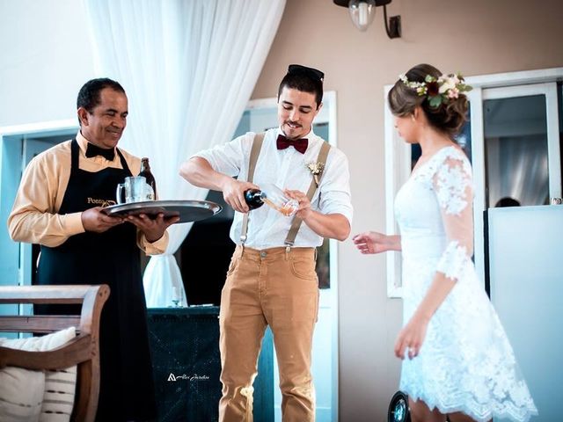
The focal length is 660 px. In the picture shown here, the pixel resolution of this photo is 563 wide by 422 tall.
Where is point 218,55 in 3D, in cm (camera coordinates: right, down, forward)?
(-41, -100, 424)

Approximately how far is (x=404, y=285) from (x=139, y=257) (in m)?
1.11

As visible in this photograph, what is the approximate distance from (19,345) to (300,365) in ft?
3.32

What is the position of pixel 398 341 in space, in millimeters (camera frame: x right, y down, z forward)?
(323, 360, 1813)

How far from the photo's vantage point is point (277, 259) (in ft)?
8.32

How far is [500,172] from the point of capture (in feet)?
16.1

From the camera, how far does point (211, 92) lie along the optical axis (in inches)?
167

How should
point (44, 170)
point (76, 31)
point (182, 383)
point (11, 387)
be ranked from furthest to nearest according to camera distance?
point (76, 31)
point (182, 383)
point (44, 170)
point (11, 387)

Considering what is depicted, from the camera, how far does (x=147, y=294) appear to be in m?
4.10

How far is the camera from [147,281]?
412cm

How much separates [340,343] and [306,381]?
1520mm

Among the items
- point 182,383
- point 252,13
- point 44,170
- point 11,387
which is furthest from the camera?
point 252,13

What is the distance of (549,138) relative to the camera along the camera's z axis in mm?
3748

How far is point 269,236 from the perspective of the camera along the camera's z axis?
8.37 ft

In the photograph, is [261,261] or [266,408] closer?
[261,261]

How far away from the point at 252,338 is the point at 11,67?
3.68 metres

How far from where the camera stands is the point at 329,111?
164 inches

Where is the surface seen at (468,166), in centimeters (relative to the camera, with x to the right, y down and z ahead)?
(56, -13, 196)

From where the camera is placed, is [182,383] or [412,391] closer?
[412,391]

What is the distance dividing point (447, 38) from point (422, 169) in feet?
7.14

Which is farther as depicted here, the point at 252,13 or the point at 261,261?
the point at 252,13

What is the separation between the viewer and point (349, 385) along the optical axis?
395 cm

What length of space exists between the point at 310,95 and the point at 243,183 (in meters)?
0.48
